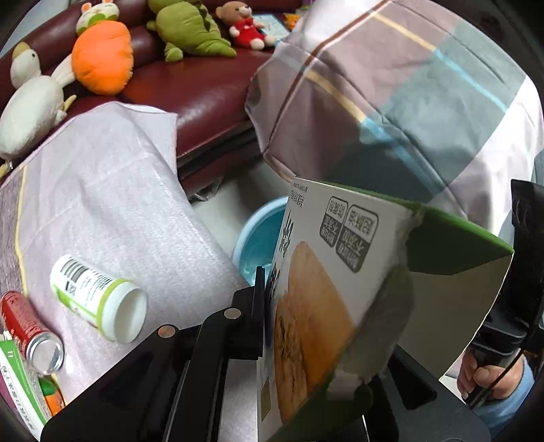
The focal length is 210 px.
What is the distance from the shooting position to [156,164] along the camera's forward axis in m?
0.23

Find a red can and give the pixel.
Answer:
(31,337)

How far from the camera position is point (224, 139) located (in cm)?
54.1

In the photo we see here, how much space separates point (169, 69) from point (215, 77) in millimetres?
201

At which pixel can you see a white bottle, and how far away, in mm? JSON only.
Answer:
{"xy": [99, 299], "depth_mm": 103}

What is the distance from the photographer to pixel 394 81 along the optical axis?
0.735 feet

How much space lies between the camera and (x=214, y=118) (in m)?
0.46

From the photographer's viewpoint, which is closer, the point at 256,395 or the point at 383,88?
the point at 256,395

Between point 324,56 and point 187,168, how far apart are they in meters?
0.43

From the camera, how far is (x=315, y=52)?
25.6 centimetres

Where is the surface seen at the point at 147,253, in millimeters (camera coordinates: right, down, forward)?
(-113, 30, 173)

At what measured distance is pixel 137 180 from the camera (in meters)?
0.21

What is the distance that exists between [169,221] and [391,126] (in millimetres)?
310

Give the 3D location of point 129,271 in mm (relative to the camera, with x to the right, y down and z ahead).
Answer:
(-130, 48, 162)

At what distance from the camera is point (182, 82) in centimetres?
47.0

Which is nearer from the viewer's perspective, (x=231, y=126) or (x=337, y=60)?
(x=337, y=60)

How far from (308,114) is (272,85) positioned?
0.339 feet

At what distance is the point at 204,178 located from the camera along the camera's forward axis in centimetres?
62.8

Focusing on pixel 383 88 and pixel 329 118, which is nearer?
pixel 383 88
